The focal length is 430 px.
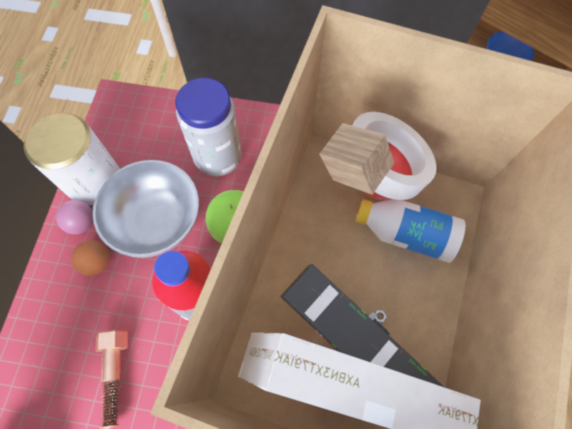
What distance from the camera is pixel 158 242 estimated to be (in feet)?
1.811

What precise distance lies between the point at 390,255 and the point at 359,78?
22.2 cm

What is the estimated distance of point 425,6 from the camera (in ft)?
2.532

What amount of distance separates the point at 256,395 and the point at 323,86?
1.198 feet

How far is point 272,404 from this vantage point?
48.6 centimetres

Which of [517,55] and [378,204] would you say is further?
[517,55]

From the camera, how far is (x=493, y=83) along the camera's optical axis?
0.425 meters

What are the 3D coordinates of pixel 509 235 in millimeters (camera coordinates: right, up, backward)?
(234, -22, -454)

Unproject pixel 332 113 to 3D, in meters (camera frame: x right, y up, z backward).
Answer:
(0.060, 0.130, -0.556)

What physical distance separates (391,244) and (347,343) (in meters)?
0.179

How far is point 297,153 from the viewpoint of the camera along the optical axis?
1.754 feet

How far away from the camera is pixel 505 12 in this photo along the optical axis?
119.6cm

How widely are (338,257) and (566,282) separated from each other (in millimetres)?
268

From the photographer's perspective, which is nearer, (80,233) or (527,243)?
(527,243)

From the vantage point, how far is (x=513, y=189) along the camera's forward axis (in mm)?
485

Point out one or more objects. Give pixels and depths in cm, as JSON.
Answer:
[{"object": "can", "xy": [69, 155], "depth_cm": 47.9}, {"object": "box", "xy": [348, 324], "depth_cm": 42.3}, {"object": "jar", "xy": [209, 126], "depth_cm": 48.1}, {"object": "ball", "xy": [90, 257], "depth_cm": 50.7}]

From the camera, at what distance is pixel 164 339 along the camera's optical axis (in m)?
0.513

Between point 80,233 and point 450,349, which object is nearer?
point 450,349
